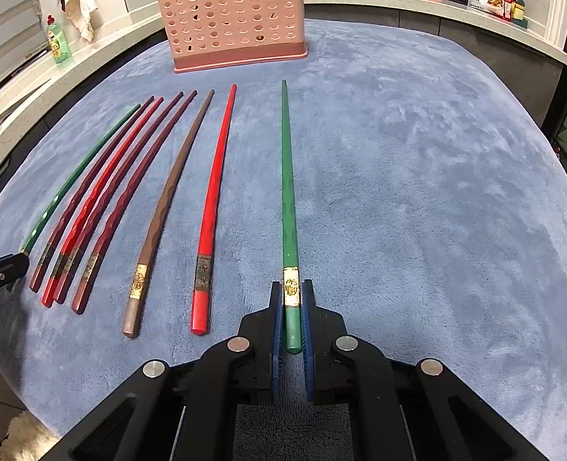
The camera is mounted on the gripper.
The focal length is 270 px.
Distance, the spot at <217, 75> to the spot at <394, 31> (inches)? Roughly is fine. 14 in
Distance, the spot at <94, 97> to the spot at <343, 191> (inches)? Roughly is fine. 17 in
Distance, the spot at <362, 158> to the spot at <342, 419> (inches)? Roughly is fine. 6 in
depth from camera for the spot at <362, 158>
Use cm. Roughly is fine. Somewhere near 17 cm.
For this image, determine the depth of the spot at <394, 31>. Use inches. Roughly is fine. The depth is 15 in.
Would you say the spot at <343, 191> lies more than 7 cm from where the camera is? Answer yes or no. yes
